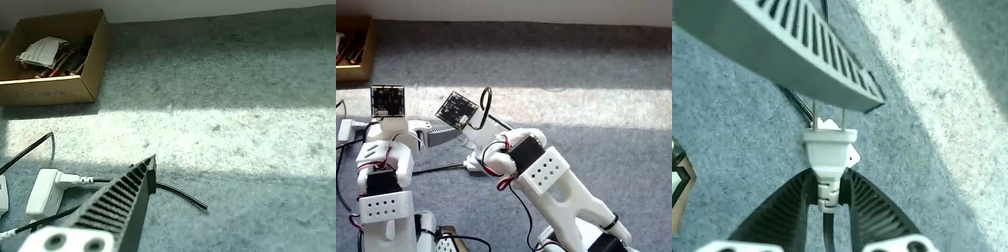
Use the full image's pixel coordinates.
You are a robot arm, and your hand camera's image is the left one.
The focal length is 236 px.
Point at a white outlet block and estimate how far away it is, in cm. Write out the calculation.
Position in the image: (39, 195)
Opposite edges: (32, 190), (60, 199)
Span in pixels = sqrt((60 - 32)^2 + (199 - 190)^2) = 29 px
Actual span: about 3.0 cm
Depth = focal length * actual span / span in pixels = 236 * 3.0 / 29 = 24.4 cm
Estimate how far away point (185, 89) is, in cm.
32.2
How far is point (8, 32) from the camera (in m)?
0.46
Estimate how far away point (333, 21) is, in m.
0.35
